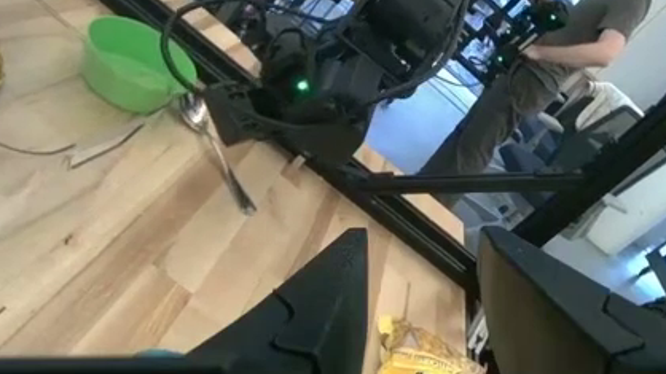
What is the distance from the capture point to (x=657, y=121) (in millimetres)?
577

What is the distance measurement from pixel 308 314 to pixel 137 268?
16.09 inches

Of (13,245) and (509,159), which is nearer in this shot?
(13,245)

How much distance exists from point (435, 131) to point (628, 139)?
3.180 meters

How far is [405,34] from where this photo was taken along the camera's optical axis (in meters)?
0.411

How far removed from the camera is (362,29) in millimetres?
413

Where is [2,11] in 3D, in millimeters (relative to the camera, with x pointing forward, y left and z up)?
(548, 336, 180)

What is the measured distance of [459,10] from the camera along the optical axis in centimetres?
41.5

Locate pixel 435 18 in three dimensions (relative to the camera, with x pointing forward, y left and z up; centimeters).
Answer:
(40.2, -8.3, 13.6)

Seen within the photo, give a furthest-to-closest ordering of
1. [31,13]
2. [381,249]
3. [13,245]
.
[381,249] > [31,13] > [13,245]

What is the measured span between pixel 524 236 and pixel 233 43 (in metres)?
0.534

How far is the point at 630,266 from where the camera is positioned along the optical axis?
4.212 meters

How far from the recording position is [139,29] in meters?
0.596

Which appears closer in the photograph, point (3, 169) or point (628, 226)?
point (3, 169)

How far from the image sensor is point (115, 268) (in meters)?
0.431

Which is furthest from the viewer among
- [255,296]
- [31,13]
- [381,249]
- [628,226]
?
[628,226]

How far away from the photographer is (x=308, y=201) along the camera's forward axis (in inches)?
26.06

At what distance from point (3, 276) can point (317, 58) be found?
0.902ft

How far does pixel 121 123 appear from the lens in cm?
54.6

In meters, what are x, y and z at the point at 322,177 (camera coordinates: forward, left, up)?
(0.720, 0.012, 0.014)

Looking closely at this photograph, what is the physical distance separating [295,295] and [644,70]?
455.5 cm

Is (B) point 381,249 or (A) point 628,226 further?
(A) point 628,226

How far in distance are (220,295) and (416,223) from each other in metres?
0.372
